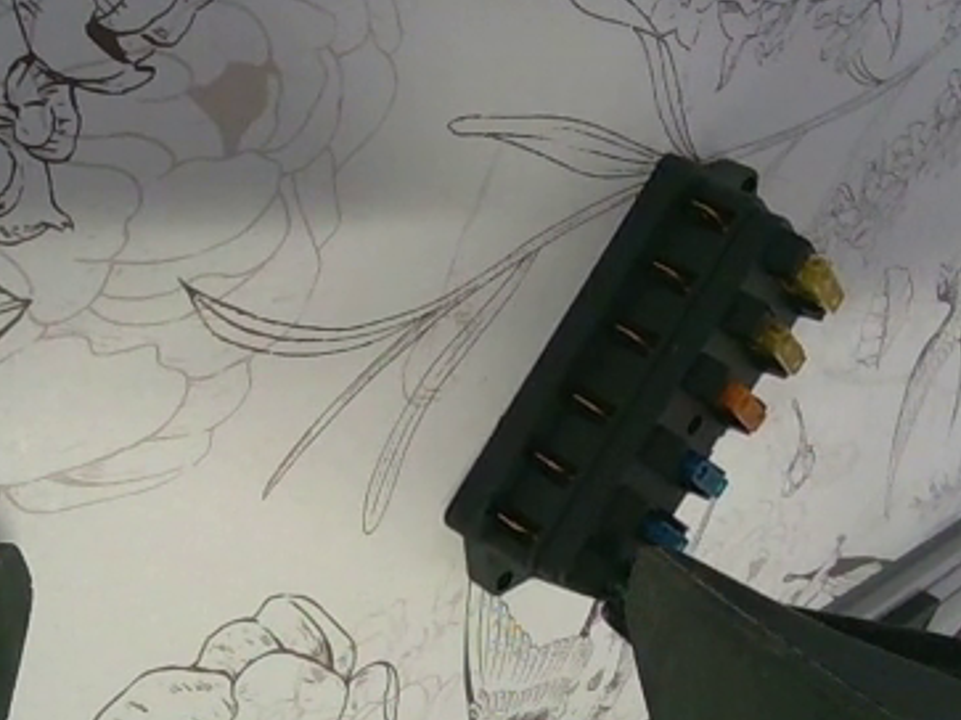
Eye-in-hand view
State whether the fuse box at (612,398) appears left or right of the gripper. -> right
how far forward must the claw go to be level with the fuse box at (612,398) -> 6.5 cm
